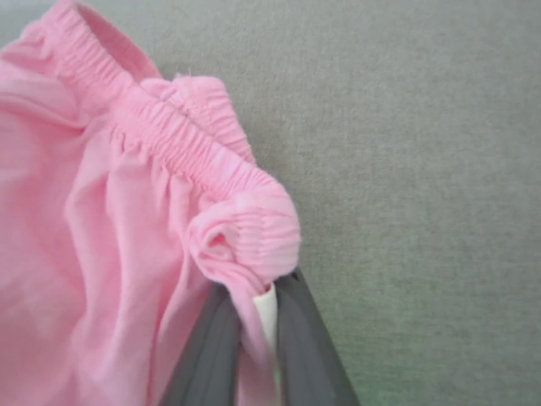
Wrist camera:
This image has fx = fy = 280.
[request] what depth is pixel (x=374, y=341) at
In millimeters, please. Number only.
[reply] 106
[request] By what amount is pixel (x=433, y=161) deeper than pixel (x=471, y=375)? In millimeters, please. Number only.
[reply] 44
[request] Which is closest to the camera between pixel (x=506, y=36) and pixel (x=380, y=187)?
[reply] pixel (x=380, y=187)
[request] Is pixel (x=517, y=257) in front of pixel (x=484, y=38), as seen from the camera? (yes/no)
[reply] Yes
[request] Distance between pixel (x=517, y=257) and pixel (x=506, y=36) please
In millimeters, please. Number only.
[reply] 152
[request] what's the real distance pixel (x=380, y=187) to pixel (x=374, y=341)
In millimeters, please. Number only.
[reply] 71
